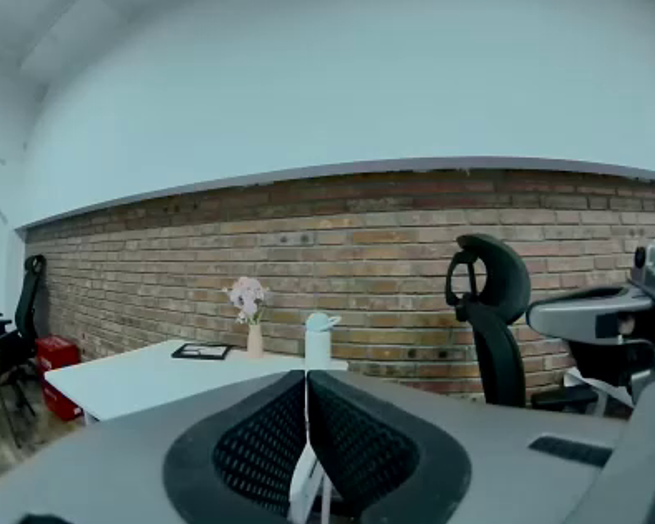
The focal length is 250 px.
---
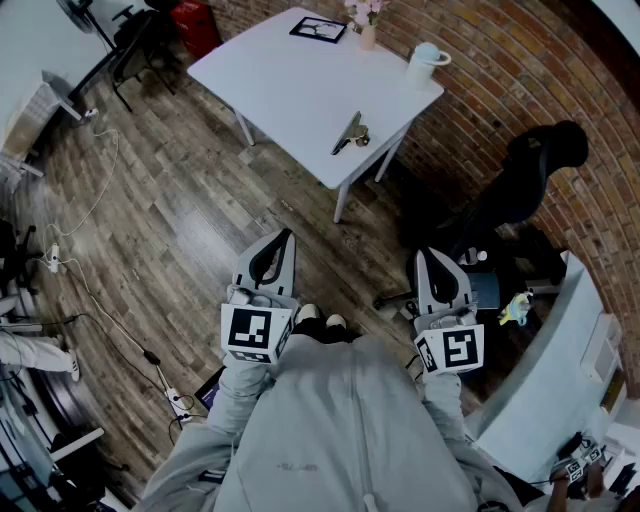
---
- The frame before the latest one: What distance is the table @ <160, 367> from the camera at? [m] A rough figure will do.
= 0.67
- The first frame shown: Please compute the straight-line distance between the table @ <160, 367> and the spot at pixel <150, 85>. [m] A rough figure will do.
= 1.42
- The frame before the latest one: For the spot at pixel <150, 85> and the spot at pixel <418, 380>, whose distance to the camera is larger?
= spot at pixel <150, 85>
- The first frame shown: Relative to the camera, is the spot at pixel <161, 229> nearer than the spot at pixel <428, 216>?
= no
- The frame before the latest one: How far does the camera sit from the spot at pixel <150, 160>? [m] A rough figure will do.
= 0.94
